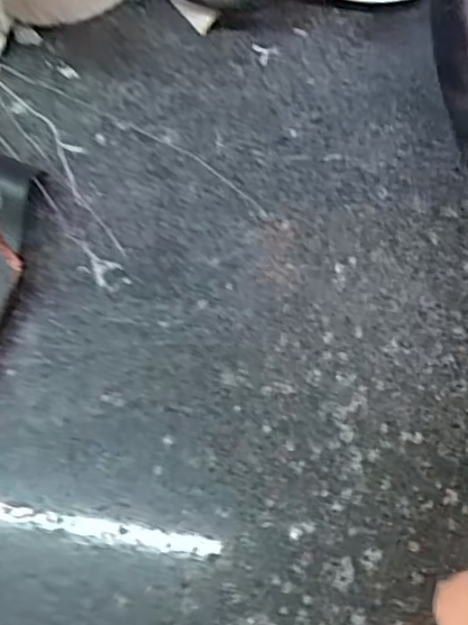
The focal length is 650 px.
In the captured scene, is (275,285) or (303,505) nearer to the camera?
(303,505)

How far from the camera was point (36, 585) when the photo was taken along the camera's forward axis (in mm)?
183

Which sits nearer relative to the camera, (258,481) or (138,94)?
(258,481)

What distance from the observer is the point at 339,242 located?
22.7 centimetres

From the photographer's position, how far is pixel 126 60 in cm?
27.4

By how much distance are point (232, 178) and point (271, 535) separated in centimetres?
12.7

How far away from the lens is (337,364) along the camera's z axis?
206 millimetres

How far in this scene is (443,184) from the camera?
0.768ft

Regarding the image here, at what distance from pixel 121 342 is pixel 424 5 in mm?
183

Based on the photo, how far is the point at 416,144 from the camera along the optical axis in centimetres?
24.2

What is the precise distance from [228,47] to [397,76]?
68 millimetres

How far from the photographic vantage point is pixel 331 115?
0.254 metres

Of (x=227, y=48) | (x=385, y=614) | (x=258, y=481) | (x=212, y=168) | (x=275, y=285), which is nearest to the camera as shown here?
(x=385, y=614)

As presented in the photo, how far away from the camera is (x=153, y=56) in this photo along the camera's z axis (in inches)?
10.82

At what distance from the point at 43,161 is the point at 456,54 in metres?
0.149

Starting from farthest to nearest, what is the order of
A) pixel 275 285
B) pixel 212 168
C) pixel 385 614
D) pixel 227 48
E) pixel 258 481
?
pixel 227 48
pixel 212 168
pixel 275 285
pixel 258 481
pixel 385 614

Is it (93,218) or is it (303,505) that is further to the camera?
(93,218)

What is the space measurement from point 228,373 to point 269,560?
5.9 cm

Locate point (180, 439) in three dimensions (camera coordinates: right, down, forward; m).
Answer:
(-0.016, 0.039, 0.199)

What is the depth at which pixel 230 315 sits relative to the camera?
8.55 inches

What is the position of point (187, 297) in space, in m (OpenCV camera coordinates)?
(-0.014, -0.004, 0.221)

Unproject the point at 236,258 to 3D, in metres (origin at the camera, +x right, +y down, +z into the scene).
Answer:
(0.002, -0.018, 0.227)

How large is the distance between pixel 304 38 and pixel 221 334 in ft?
0.438
